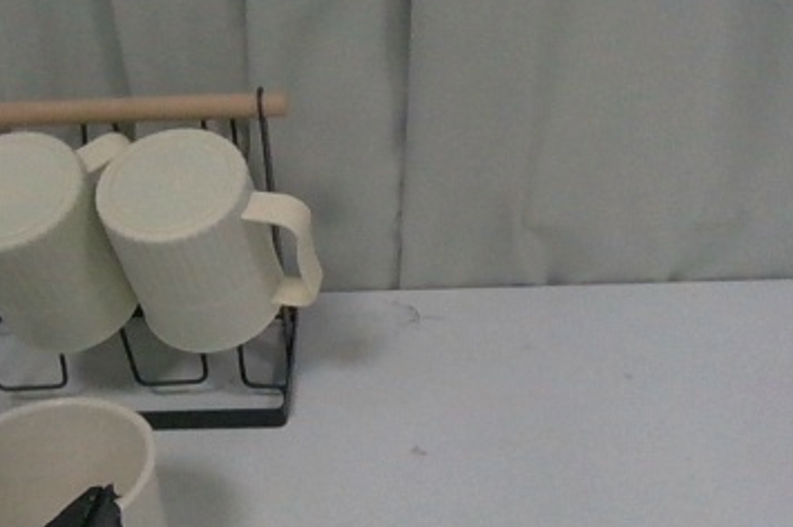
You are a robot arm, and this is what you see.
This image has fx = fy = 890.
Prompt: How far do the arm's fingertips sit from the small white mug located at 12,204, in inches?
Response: I'd put it at 14.9 in.

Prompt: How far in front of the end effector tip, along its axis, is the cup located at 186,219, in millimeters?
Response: 304 mm forward.

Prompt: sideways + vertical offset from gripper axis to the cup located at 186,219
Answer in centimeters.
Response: Move the gripper 9.7 cm left and 11.1 cm down.

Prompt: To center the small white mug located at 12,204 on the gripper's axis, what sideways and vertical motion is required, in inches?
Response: It's 7.2 in left and 4.2 in down.

